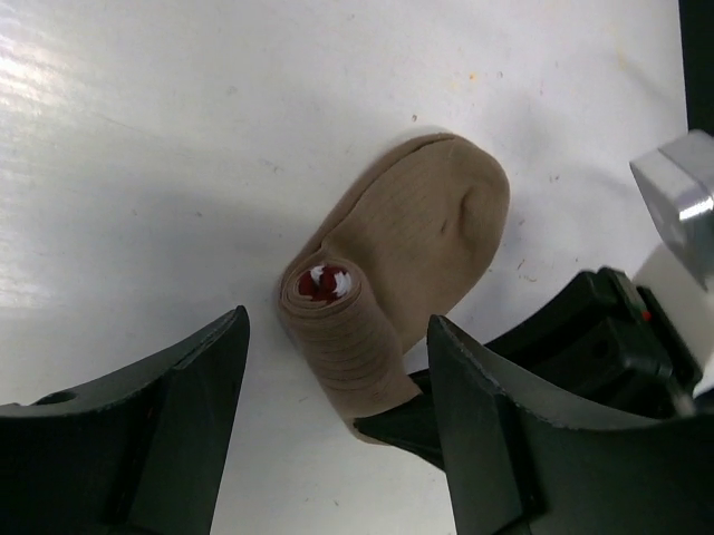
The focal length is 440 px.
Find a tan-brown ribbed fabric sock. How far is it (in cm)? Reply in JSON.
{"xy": [409, 239], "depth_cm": 20.3}
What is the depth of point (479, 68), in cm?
22.5
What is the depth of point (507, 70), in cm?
23.6
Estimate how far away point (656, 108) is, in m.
0.326
